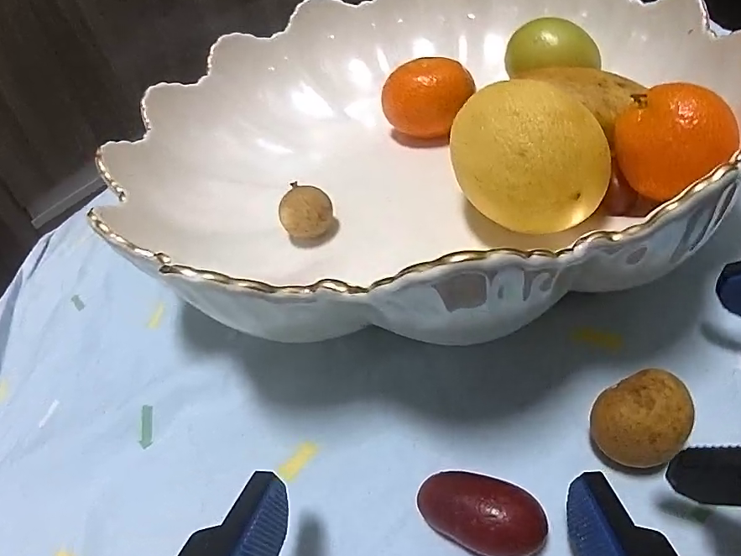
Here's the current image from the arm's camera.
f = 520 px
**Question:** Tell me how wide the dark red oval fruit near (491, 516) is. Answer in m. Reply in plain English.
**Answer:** The width across the dark red oval fruit near (491, 516) works out to 0.019m.

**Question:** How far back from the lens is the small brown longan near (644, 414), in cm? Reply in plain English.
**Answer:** The camera sees the small brown longan near (644, 414) at a depth of 11.9cm.

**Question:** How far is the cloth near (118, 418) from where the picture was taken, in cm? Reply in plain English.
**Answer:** The depth of the cloth near (118, 418) is 16.8cm.

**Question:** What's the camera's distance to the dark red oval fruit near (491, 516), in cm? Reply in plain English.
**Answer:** The dark red oval fruit near (491, 516) lies at roughly 11.7cm from the camera.

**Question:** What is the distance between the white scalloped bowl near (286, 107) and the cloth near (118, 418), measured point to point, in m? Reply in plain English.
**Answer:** The distance separating the white scalloped bowl near (286, 107) and the cloth near (118, 418) is roughly 0.191m.

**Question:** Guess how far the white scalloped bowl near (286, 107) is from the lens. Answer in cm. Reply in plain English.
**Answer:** The white scalloped bowl near (286, 107) sits 26.2cm from the camera.

